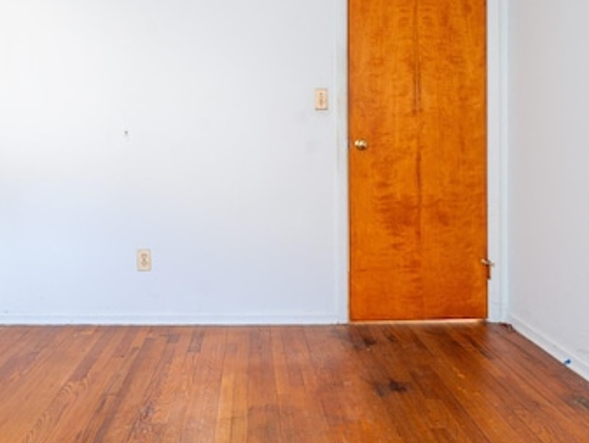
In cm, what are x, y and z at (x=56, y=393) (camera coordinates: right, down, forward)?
(-97, 68, 201)

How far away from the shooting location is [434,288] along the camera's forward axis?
2.93 meters

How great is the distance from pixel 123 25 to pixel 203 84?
0.55m

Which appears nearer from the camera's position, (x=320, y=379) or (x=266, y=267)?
(x=320, y=379)

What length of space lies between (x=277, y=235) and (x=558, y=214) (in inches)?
54.0

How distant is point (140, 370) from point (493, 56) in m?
2.44

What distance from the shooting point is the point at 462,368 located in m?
2.38

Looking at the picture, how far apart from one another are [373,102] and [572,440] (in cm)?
168

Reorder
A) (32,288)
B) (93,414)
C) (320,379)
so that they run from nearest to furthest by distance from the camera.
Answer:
(93,414) < (320,379) < (32,288)

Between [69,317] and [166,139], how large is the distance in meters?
1.13

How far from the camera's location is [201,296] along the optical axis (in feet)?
9.13

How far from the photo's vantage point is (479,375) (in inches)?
91.5

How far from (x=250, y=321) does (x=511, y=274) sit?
1462mm

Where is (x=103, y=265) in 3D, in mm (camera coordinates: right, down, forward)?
(-1071, 234, 2695)

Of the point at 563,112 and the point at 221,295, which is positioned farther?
the point at 221,295

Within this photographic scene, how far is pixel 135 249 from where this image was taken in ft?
8.85

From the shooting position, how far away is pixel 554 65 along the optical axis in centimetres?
237

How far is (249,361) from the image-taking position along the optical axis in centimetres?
237

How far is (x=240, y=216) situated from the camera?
274 cm

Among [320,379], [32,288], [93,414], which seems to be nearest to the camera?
[93,414]

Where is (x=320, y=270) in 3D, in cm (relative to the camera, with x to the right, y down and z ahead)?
(13, 25, 284)

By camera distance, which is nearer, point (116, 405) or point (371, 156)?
point (116, 405)

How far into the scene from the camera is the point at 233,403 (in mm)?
1997
